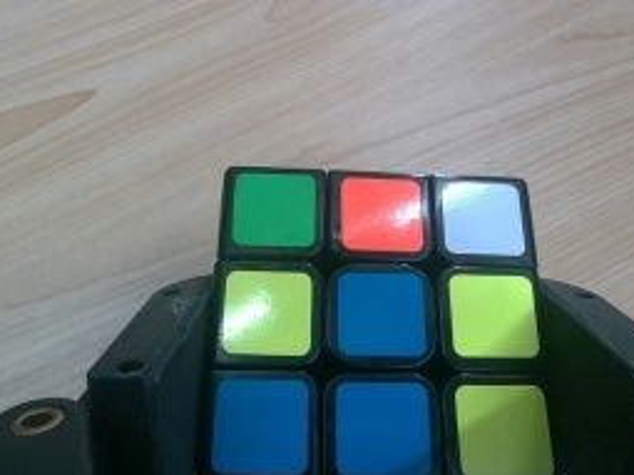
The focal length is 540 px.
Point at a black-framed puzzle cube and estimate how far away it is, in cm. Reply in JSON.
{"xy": [379, 334], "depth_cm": 8.7}
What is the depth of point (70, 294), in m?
0.15
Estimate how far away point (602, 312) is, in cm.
8.4
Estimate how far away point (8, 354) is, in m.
0.14
